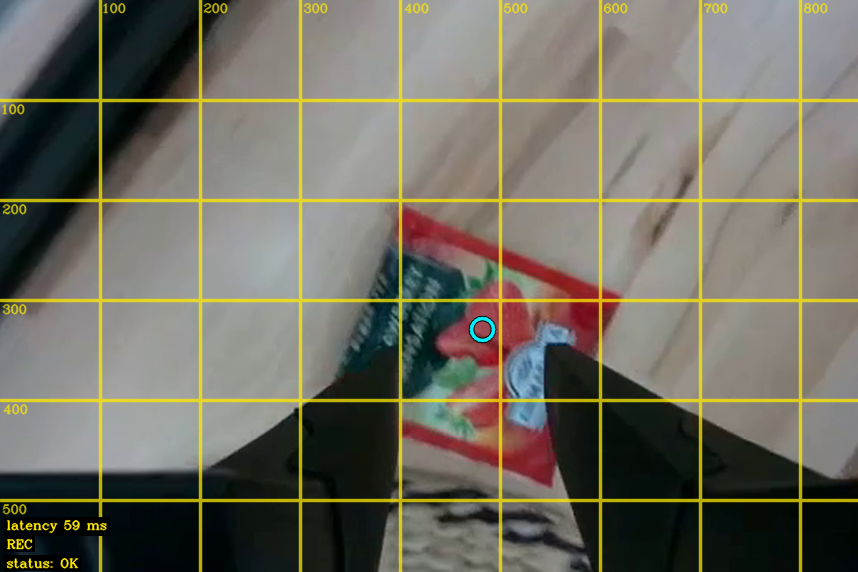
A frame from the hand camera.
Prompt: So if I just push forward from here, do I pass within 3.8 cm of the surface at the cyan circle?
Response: Yes.

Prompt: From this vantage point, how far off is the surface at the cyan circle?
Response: That's 16.4 cm.

